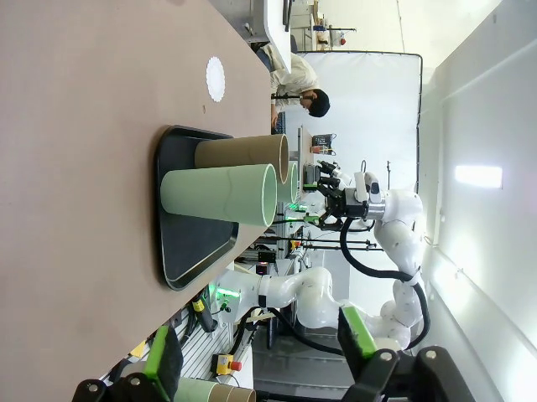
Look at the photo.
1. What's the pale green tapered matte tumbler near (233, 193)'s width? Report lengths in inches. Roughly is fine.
about 3 inches
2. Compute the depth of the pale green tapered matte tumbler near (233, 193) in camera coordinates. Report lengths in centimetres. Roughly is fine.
about 37 centimetres
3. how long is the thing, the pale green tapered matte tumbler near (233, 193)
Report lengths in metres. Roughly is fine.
about 0.16 metres
